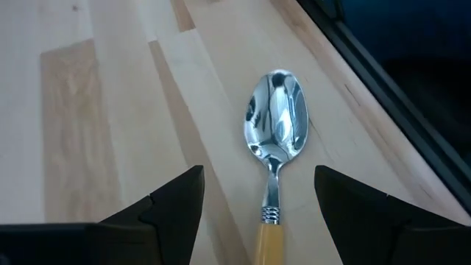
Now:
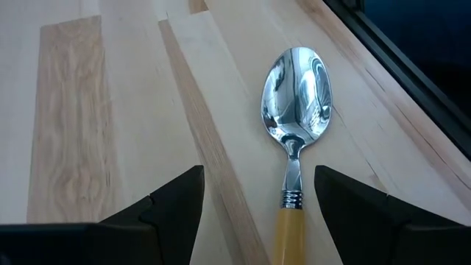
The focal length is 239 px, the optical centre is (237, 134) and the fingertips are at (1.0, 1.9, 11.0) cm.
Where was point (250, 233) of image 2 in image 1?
[235, 245]
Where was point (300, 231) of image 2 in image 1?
[279, 244]
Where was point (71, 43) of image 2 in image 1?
[69, 70]
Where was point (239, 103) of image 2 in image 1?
[225, 123]
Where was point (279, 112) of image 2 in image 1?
[260, 133]
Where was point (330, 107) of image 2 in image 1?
[307, 127]
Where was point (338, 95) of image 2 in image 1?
[315, 113]
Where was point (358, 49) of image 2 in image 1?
[338, 64]
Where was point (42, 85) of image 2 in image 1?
[46, 112]
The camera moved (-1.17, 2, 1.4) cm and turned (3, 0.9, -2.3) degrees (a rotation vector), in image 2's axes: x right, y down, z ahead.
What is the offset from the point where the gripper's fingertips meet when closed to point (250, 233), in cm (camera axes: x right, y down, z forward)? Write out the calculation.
In image 1: (235, 245)
Lens distortion: small
Without the rotation = (235, 245) rotated by (-3, -0.9, 2.3) degrees = (226, 260)
Shift in y = 260 − 233 = 27 px
Pixels from centre = 260 − 134 = 126 px
Depth = (focal length × move down − pixels from centre × move ahead) / shift = (239 × 2 − 126 × 1.4) / 27 = (478 − 176.4) / 27 = 301.6 / 27 = 11.2 cm
Right of the camera = (x − centre x) × depth / focal length = (250 − 237) × 11.2 / 239 = 0.6 cm
Down from the camera = (y − centre y) × depth / focal length = (233 − 134) × 11.2 / 239 = 4.6 cm
Offset = (right, down, depth) − fingertips = (0.6, 4.6, 11.2) − (1.0, 1.9, 11.0) = (-0.4, 2.7, 0.2) cm
Would the fingertips close on that exact spot? no
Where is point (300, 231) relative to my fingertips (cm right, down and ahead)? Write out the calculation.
In image 1: (279, 244)
Lens distortion: small
Without the rotation = (279, 244) rotated by (-3, -0.9, 2.3) degrees = (271, 261)
Shift in y = 261 − 231 = 30 px
Pixels from centre = 261 − 134 = 127 px
Depth = (focal length × move down − pixels from centre × move ahead) / shift = (239 × 2 − 127 × 1.4) / 30 = (478 − 177.8) / 30 = 300.2 / 30 = 10.0 cm
Right of the camera = (x − centre x) × depth / focal length = (300 − 237) × 10.0 / 239 = 2.6 cm
Down from the camera = (y − centre y) × depth / focal length = (231 − 134) × 10.0 / 239 = 4.1 cm
Offset = (right, down, depth) − fingertips = (2.6, 4.1, 10.0) − (1.0, 1.9, 11.0) = (1.6, 2.2, -1.0) cm
Would the fingertips close on that exact spot? maybe
